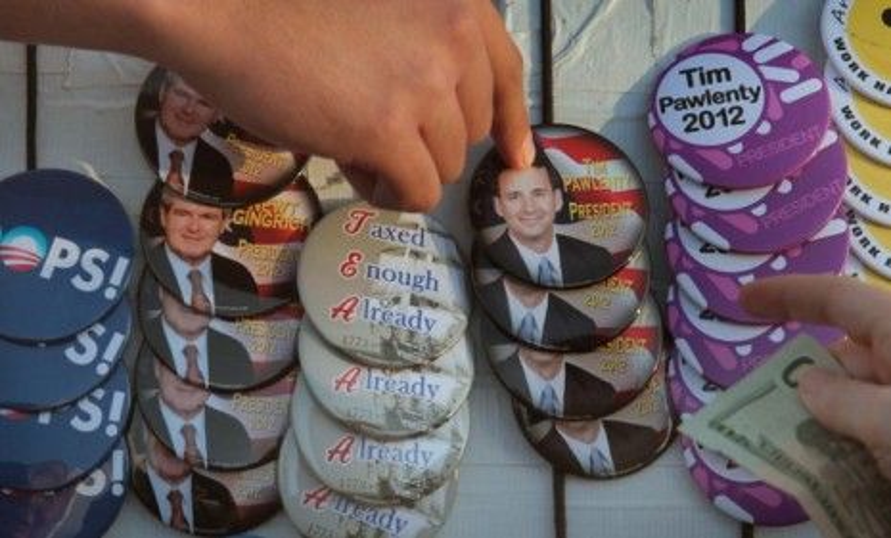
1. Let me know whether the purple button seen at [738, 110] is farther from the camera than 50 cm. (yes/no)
Yes
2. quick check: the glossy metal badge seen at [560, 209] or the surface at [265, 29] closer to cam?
surface at [265, 29]
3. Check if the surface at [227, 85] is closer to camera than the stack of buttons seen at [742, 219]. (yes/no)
Yes
